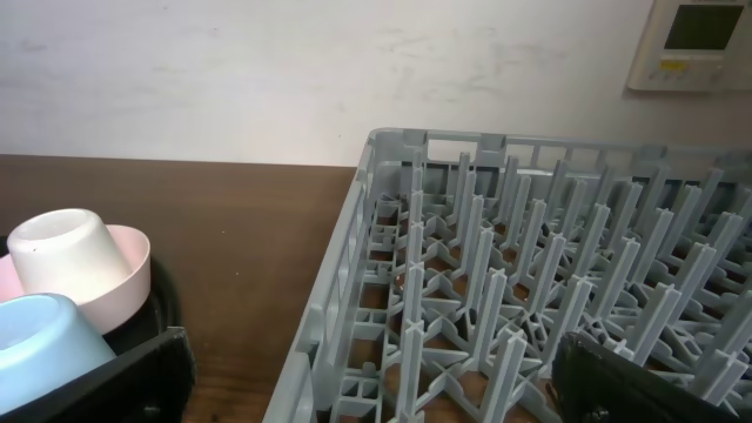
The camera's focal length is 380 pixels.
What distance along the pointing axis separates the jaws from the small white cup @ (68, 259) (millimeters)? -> 164
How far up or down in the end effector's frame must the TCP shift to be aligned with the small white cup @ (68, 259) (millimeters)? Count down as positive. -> 77
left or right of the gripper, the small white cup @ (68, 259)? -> left
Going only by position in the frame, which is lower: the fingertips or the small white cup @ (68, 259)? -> the fingertips
